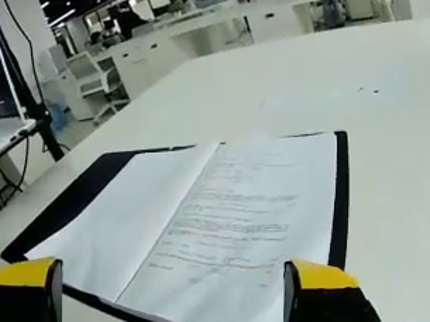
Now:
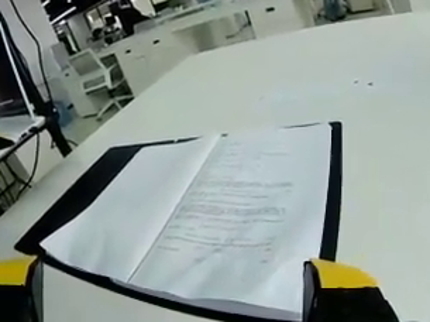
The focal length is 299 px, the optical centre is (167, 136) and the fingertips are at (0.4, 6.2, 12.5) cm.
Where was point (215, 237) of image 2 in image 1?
[211, 256]
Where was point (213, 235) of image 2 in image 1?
[209, 253]
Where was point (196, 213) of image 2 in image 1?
[191, 229]
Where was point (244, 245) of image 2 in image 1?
[243, 265]
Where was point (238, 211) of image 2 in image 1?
[237, 227]
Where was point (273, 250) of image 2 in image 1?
[274, 272]
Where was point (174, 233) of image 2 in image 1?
[166, 250]
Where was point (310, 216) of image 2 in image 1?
[316, 233]
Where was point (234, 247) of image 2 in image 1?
[232, 268]
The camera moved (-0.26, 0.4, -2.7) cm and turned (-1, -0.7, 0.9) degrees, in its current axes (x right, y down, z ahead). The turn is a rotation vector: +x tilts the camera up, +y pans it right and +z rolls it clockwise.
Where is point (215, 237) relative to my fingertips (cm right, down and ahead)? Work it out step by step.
Match in image 1: (211, 256)
Lens distortion: too large to triangulate
Depth ≈ 30.3 cm
Right of the camera ≈ 5.0 cm
Down from the camera ≈ 10.8 cm
Offset = (right, down, depth) - fingertips = (5.0, 10.8, 30.3) - (0.4, 6.2, 12.5) = (4.6, 4.6, 17.8) cm
Between the fingers? no
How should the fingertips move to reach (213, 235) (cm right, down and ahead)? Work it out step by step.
Match in image 1: (209, 253)
Lens distortion: too large to triangulate
Depth ≈ 30.9 cm
Right of the camera ≈ 5.0 cm
Down from the camera ≈ 10.7 cm
Offset = (right, down, depth) - fingertips = (5.0, 10.7, 30.9) - (0.4, 6.2, 12.5) = (4.6, 4.5, 18.4) cm
Between the fingers? no
